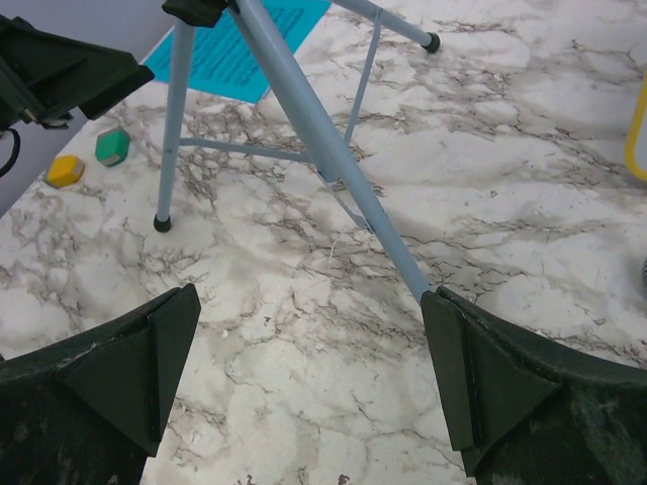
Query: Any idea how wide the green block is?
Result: About 2.0 in
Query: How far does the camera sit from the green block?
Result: About 22.2 in
